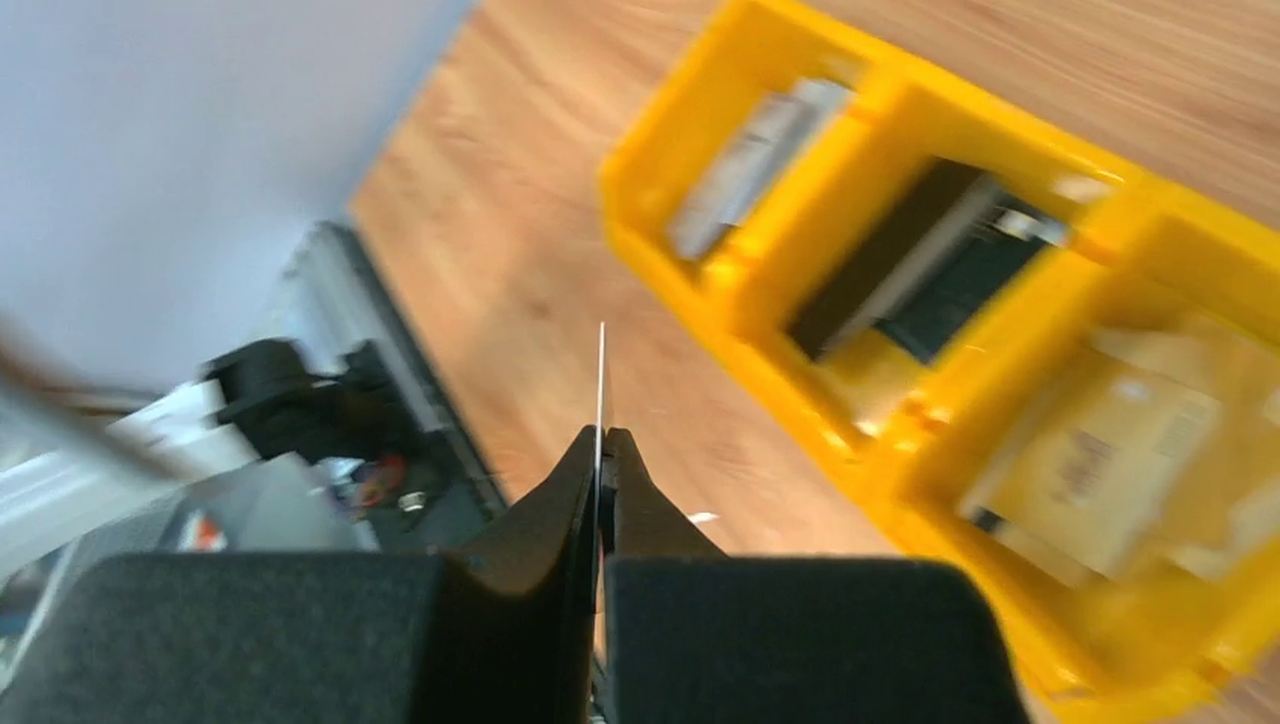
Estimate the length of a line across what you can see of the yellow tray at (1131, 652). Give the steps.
Physical span ≈ 17.9 cm
Opposite edges: (837, 485), (1154, 176)
Span in pixels = √((1154 - 837)² + (485 - 176)²) = 443 px
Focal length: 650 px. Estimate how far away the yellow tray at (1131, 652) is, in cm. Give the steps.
Depth = focal length × physical span / span in pixels = 650 × 17.9 / 443 = 26.3 cm
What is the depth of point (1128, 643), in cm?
25.6
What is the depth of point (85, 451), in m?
0.431
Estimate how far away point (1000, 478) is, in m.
0.297
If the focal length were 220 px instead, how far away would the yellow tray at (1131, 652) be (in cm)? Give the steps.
Depth = focal length × physical span / span in pixels = 220 × 17.9 / 443 = 8.9 cm
